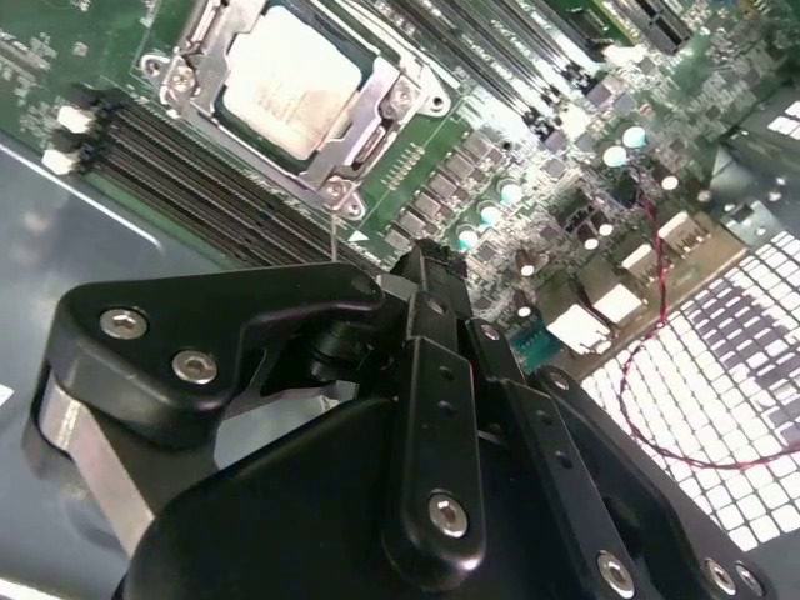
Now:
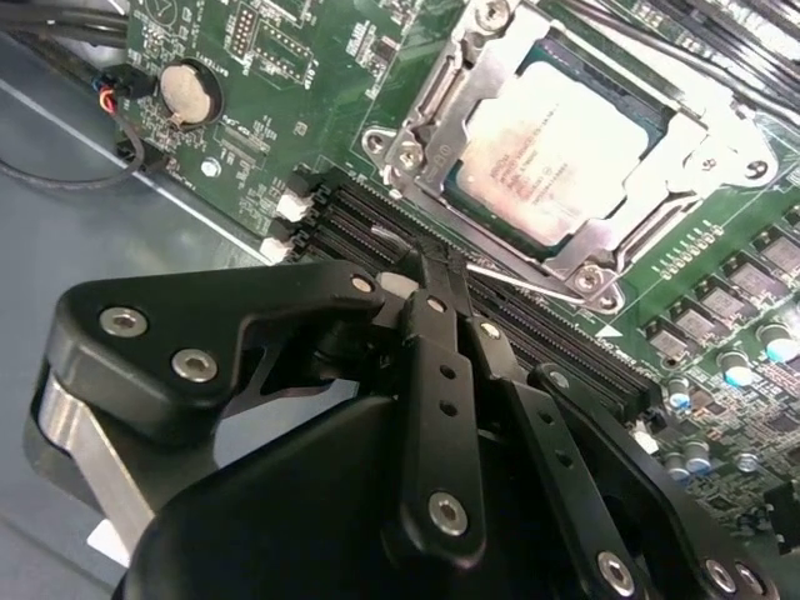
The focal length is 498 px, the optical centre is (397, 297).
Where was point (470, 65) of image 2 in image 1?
[226, 4]
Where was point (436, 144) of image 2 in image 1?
[204, 70]
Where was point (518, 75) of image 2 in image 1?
[263, 15]
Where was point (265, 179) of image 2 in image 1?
[47, 97]
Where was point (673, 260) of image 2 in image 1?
[395, 174]
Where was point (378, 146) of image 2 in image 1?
[156, 71]
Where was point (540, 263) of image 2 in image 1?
[297, 176]
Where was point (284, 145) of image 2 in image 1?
[64, 64]
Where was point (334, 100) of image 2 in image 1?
[111, 24]
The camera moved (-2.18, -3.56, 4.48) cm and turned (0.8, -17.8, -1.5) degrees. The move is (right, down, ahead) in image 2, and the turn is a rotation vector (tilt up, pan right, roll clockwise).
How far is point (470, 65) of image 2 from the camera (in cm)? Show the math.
Same point in image 1: (226, 4)
Lens distortion: small
With the camera's turn undone = (226, 4) rotated by (-0.8, 17.8, 1.5) degrees = (395, 26)
Disparity in x = 395 - 470 = -75 px
Pixels from centre = 395 - 397 = -2 px
Depth = (focal length × move right - pixels from centre × move ahead) / disparity = (498 × (-2.18) - (-2) × 4.48) / (-75) = (-1085.64 - (-8.96)) / (-75) = -1076.68 / (-75) = 14.4 cm
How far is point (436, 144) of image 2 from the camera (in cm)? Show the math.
Same point in image 1: (204, 70)
Lens distortion: small
With the camera's turn undone = (204, 70) rotated by (-0.8, 17.8, 1.5) degrees = (374, 90)
Disparity in x = 374 - 436 = -62 px
Pixels from centre = 374 - 397 = -23 px
Depth = (focal length × move right - pixels from centre × move ahead) / disparity = (498 × (-2.18) - (-23) × 4.48) / (-62) = (-1085.64 - (-103.04)) / (-62) = -982.6 / (-62) = 15.8 cm
